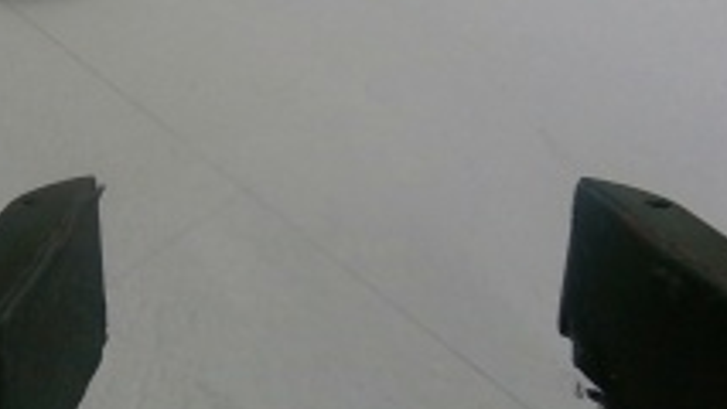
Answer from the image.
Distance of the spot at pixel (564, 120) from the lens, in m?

0.244 metres

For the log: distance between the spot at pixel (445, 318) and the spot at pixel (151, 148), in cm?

9.3 centimetres

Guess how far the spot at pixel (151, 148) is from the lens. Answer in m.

0.205 metres

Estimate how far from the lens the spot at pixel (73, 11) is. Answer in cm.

24.1 centimetres

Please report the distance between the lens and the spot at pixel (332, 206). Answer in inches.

8.0 inches

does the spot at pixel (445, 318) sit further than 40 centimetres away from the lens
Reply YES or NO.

NO

